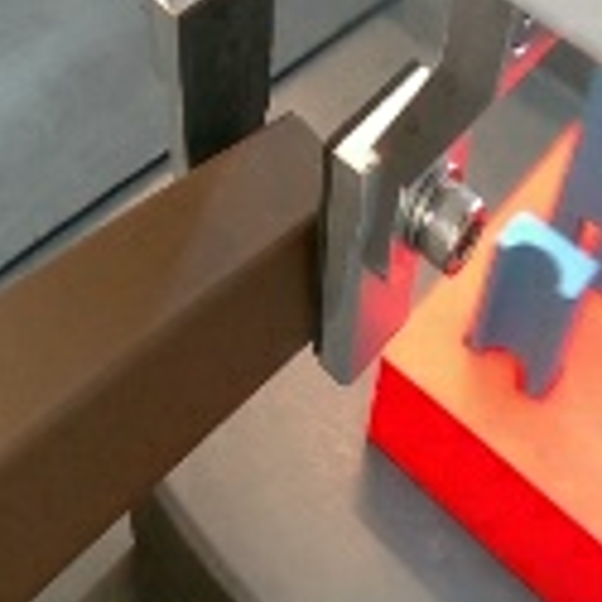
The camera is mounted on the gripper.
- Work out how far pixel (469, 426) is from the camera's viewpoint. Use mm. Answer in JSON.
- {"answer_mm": 340}
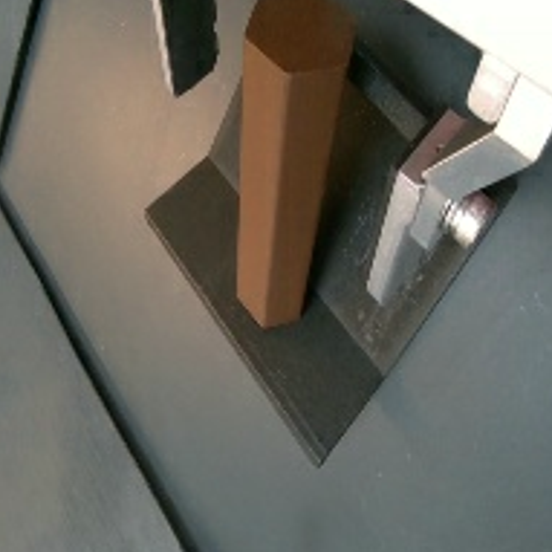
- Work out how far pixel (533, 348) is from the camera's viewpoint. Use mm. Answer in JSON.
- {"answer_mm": 173}
